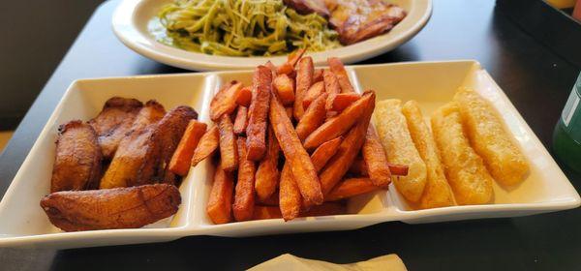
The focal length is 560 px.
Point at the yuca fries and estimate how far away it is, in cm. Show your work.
Position in the image: (430, 158)
Edge pixels: (411, 101), (442, 206)
Span in the image = √((442 − 411)² + (206 − 101)²) = 109 px
Actual span ≈ 7.9 cm
Depth = focal length × actual span / span in the image = 560 × 7.9 / 109 = 40.6 cm
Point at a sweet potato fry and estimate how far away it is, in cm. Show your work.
Position in the image: (295, 154)
Edge pixels: (271, 100), (318, 203)
Span in the image = √((318 − 271)² + (203 − 100)²) = 113 px
Actual span ≈ 7.4 cm
Depth = focal length × actual span / span in the image = 560 × 7.4 / 113 = 36.7 cm
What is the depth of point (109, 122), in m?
0.47
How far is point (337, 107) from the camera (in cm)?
38.6
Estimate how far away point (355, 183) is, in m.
0.37
